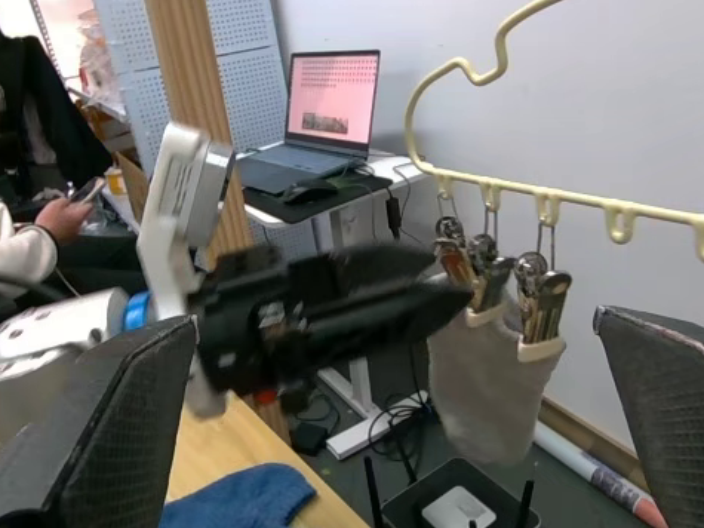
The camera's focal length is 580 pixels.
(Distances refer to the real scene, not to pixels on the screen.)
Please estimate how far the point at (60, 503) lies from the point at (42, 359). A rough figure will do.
Roughly 18 cm
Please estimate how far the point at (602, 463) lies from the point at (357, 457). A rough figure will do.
Roughly 50 cm
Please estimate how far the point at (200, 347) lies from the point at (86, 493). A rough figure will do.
Roughly 16 cm
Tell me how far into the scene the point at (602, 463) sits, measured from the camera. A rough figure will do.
Roughly 114 cm
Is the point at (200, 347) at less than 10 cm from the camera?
No
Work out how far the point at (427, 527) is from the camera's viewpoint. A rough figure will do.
Roughly 102 cm
